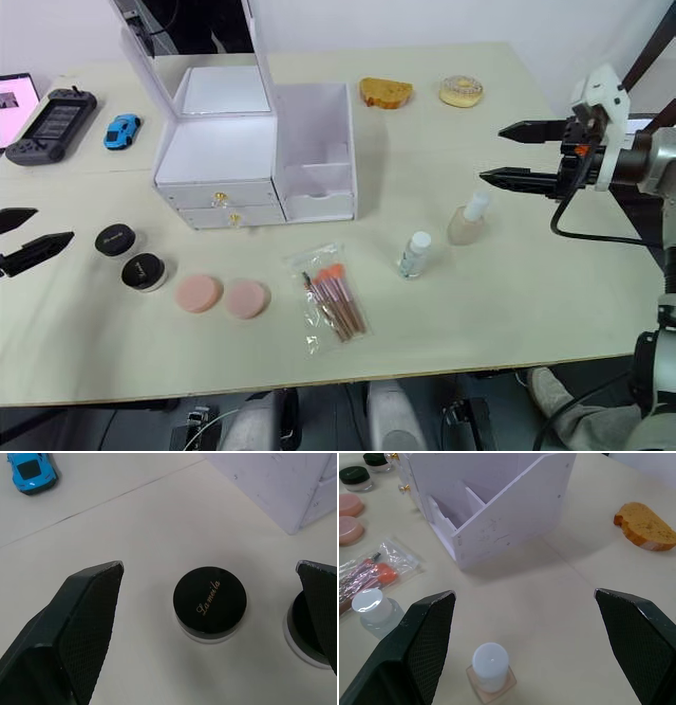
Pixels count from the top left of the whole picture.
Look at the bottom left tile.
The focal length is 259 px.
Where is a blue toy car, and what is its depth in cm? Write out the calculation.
Pixel: (31, 465)
Edges: (13, 474), (49, 461)
Span in the image = sqrt((49 - 13)^2 + (474 - 461)^2) = 38 px
Actual span: about 4.1 cm
Distance from the camera = focal length * actual span / span in the image = 259 * 4.1 / 38 = 27.9 cm
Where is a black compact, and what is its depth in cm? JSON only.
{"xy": [210, 600], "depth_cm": 17.7}
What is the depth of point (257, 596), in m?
0.20
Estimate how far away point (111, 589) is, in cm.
8.8
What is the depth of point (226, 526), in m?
0.25
